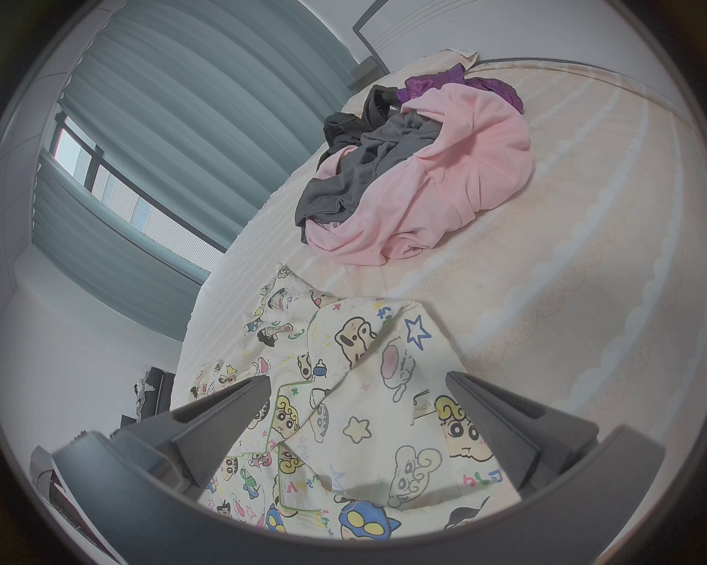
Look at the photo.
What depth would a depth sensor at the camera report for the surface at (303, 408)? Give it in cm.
17.5 centimeters
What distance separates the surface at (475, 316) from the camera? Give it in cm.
12.9 centimeters
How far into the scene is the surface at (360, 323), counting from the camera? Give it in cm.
16.1 centimeters
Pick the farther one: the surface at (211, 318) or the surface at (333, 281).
The surface at (211, 318)
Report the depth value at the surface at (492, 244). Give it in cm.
14.4 centimeters
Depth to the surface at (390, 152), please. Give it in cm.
18.8 centimeters
